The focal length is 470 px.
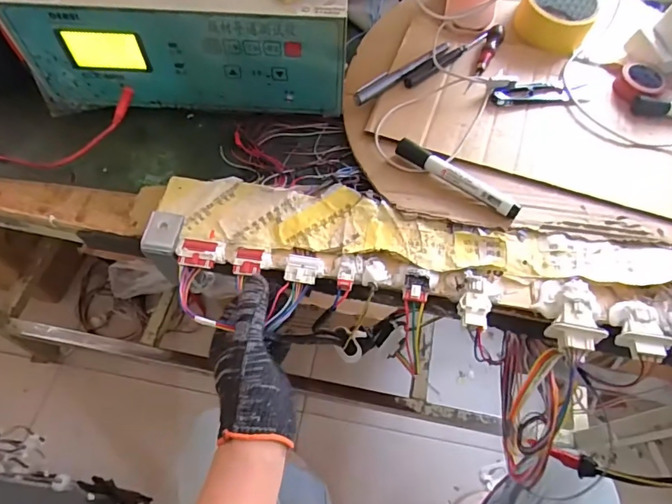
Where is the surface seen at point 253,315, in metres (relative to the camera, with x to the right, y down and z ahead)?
(-0.065, 0.050, 0.369)

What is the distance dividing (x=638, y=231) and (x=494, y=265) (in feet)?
0.479

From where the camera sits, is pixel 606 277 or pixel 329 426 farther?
pixel 329 426

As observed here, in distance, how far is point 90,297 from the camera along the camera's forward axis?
1.231m

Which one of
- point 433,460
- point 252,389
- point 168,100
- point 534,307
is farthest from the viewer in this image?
point 433,460

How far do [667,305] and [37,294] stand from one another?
3.959ft

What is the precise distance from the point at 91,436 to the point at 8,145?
0.868 metres

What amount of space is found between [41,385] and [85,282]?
271mm

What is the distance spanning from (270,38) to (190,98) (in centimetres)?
12.0

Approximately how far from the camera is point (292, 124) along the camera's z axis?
52.2cm

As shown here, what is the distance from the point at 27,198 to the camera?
0.470 metres

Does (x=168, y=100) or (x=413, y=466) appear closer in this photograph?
(x=168, y=100)

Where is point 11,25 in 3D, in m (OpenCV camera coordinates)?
(-0.296, -0.207, 0.428)

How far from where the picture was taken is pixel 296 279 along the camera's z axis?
411mm

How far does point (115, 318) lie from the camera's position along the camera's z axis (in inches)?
47.42

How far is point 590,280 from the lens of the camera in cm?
40.2

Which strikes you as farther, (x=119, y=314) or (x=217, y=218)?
(x=119, y=314)

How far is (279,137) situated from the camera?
0.514m

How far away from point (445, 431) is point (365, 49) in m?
0.848

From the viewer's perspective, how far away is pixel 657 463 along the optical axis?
107.4 cm

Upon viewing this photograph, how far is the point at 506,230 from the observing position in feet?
1.422

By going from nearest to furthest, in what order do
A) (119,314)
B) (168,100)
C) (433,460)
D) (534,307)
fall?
(534,307) → (168,100) → (433,460) → (119,314)

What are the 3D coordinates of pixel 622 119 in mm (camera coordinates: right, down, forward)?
(312, -144, 508)
